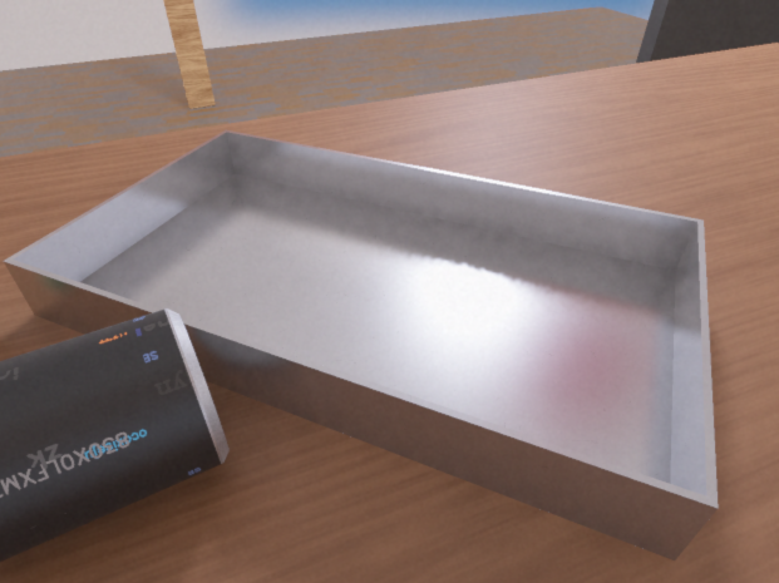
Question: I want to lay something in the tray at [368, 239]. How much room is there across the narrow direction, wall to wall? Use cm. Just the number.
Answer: 20.4

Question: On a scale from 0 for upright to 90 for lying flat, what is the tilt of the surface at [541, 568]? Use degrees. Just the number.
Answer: 90

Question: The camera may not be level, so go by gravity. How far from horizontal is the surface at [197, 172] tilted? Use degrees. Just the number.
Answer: 90

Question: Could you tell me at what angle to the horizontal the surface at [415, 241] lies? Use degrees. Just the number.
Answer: 0

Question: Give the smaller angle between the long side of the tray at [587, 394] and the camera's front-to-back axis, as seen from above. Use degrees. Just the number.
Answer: 67

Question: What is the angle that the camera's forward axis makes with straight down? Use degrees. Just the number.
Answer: 51

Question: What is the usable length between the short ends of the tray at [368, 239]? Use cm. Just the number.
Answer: 36.4

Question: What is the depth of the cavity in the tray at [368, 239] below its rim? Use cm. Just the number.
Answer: 3.9

